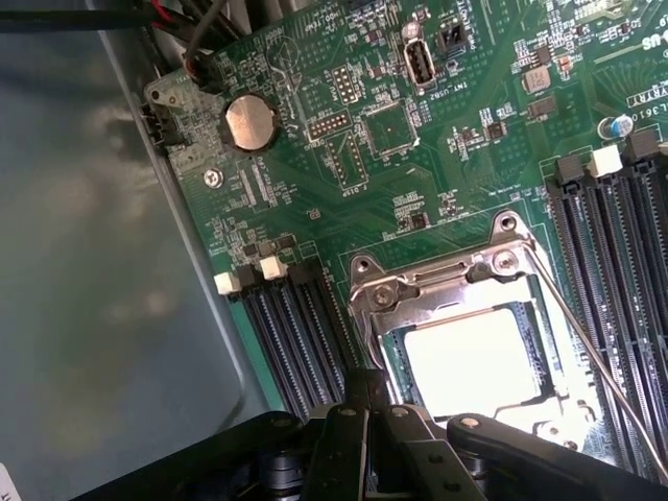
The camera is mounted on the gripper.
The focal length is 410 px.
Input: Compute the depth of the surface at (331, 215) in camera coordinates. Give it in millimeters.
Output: 164
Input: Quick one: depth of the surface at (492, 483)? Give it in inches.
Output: 3.7
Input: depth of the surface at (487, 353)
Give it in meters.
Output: 0.155
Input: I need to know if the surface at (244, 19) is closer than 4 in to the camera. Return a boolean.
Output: False
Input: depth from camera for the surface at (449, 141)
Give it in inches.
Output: 5.8
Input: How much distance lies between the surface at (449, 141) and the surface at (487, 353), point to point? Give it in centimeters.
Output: 8.0
